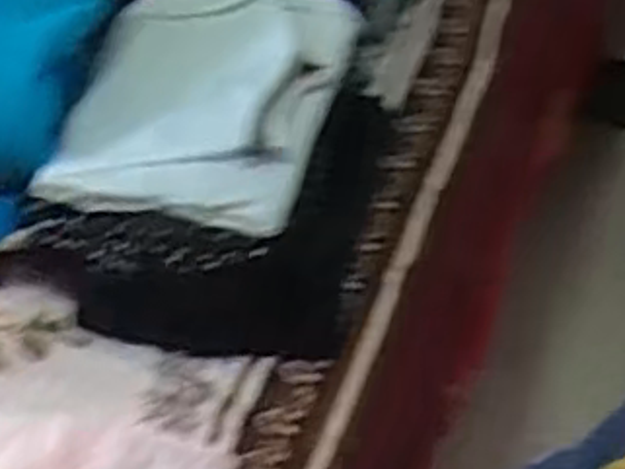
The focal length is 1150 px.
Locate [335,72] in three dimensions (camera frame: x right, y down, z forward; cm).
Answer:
(1.3, -9.6, 68.7)

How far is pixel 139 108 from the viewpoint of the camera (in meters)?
0.656

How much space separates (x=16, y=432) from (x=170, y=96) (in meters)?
0.213

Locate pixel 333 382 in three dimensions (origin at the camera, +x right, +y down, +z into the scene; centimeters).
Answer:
(1.1, 8.4, 65.2)

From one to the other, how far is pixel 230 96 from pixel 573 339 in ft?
3.665

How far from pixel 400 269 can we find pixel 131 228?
0.191 meters

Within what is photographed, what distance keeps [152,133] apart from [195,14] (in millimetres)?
146

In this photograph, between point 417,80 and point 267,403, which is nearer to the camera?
point 267,403

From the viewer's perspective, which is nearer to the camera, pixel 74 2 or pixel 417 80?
pixel 74 2

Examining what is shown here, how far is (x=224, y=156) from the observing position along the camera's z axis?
612mm

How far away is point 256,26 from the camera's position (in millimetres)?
730

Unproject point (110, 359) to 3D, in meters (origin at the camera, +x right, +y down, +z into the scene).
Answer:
(-0.113, 0.070, 0.631)

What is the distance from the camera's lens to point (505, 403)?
66.74 inches

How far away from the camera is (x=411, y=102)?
82.5 centimetres

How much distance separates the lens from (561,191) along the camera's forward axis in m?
1.525

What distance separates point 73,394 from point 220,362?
3.47 inches

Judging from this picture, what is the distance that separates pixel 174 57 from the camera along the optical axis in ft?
2.315

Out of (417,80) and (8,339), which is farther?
(417,80)

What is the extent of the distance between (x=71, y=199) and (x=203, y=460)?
155 mm

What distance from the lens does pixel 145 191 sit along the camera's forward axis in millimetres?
600

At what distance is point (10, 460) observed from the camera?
569 mm
